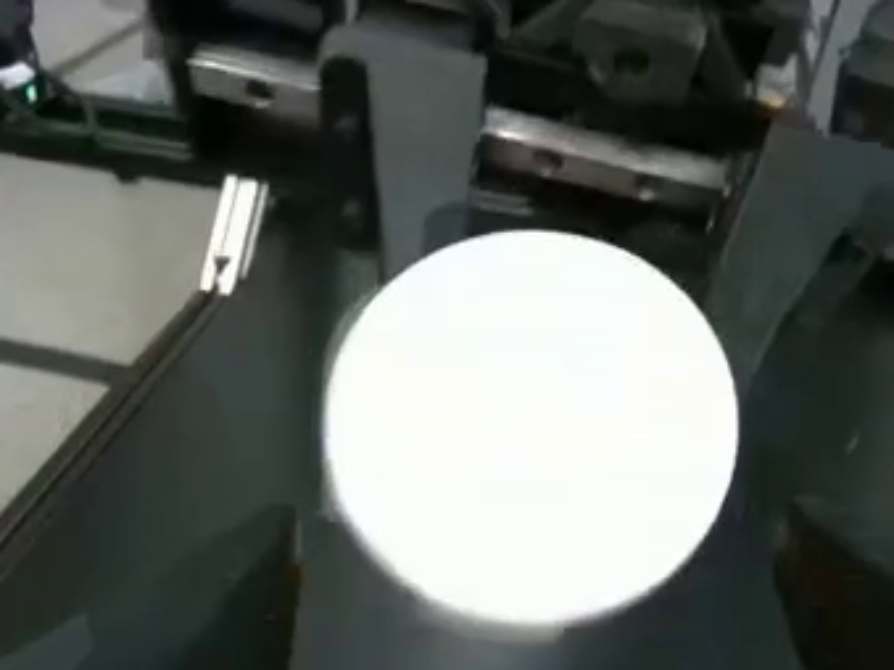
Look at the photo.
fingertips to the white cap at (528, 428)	27 mm.
